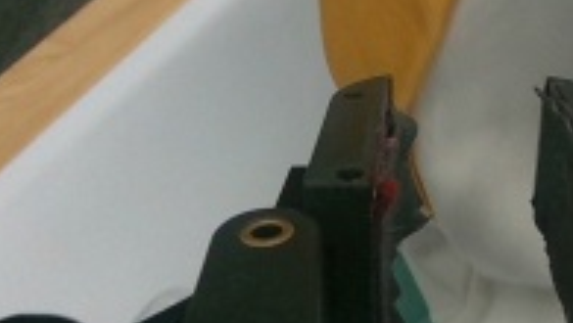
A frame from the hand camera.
### Where along the depth axis is point (242, 10), counting from the camera? [m]
0.384 meters

### How far does the camera sit from point (239, 256)? [m]
0.072 meters

### Which of point (351, 118) and point (142, 171) is the camera farther from?
point (142, 171)

